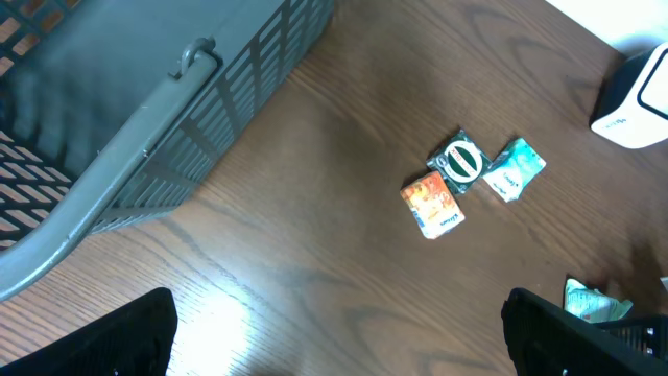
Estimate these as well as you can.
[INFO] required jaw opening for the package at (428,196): 5.4cm
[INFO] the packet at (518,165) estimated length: 7.6cm
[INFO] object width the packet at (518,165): 5.0cm
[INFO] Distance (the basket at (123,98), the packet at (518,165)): 51.3cm
